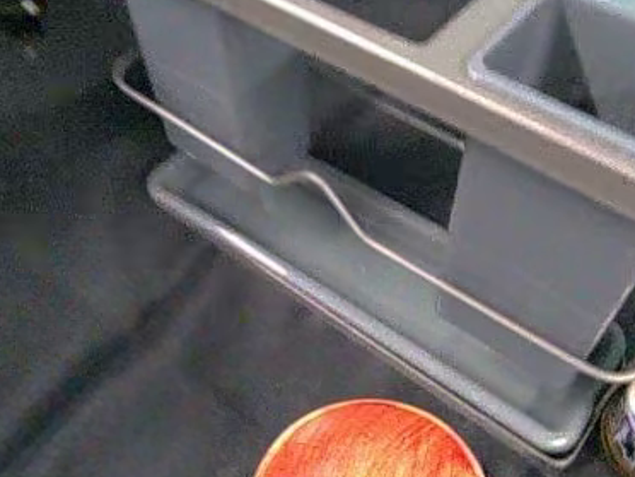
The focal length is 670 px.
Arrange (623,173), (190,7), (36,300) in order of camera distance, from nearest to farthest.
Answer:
1. (623,173)
2. (190,7)
3. (36,300)

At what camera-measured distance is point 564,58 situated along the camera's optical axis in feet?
0.655

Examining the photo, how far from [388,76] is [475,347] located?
0.148 meters

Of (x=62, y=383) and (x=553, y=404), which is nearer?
(x=553, y=404)

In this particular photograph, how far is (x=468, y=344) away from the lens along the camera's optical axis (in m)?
0.288

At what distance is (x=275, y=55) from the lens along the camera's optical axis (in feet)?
0.851

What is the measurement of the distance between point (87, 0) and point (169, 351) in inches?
10.70

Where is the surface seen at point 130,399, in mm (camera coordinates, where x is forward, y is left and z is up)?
(293, 81, -70)

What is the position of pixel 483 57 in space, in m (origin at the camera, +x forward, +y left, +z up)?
(0.172, -0.043, 0.046)

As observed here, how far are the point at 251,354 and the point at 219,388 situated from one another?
2.1 centimetres

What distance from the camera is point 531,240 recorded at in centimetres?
19.8

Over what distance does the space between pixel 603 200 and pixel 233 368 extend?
0.187m

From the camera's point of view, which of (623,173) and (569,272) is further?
(569,272)

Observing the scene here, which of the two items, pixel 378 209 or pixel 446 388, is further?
pixel 378 209

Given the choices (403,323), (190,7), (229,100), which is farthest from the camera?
(403,323)

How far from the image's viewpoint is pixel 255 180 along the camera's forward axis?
0.293 m

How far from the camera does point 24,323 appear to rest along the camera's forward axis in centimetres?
31.5

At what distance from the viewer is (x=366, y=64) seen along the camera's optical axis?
0.182m

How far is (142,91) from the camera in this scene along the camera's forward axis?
398 millimetres

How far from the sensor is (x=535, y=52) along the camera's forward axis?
0.197 meters

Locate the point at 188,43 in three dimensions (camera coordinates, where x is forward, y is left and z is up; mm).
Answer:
(248, 47, 72)

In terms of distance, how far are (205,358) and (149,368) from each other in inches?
1.00

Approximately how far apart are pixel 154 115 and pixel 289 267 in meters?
0.141
